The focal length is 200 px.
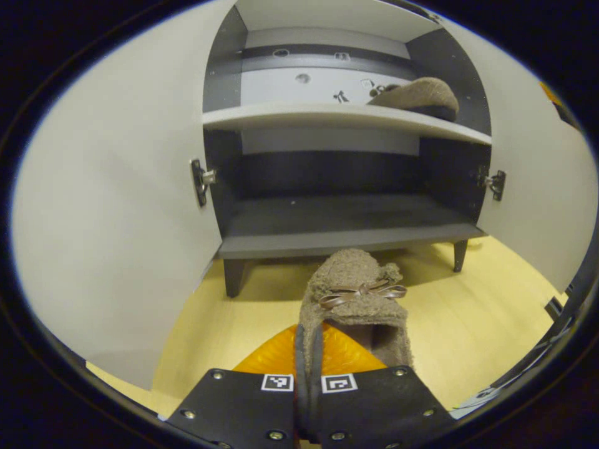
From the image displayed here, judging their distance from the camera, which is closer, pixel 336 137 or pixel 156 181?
pixel 156 181

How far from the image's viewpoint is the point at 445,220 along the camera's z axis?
12.00 inches

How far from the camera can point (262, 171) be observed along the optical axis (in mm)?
437

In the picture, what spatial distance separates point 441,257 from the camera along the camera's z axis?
378 millimetres

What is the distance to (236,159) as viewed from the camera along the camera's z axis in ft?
1.214

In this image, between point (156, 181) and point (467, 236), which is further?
point (467, 236)

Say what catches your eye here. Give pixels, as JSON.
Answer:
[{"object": "fuzzy brown shoe", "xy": [355, 299]}]

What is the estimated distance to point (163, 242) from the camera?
0.464ft

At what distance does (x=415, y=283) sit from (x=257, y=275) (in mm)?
309

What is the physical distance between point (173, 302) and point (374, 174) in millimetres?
488

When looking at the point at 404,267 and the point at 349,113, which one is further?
the point at 404,267

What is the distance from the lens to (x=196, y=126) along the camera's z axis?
0.185m

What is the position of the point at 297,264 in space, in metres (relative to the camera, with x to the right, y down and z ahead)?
(-0.005, 0.092, 0.399)

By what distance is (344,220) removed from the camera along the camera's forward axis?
320 millimetres

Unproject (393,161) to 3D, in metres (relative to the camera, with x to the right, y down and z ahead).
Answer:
(0.237, -0.184, 0.443)

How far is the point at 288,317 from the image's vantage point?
278 mm

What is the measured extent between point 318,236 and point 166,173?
0.207m

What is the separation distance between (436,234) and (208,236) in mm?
330
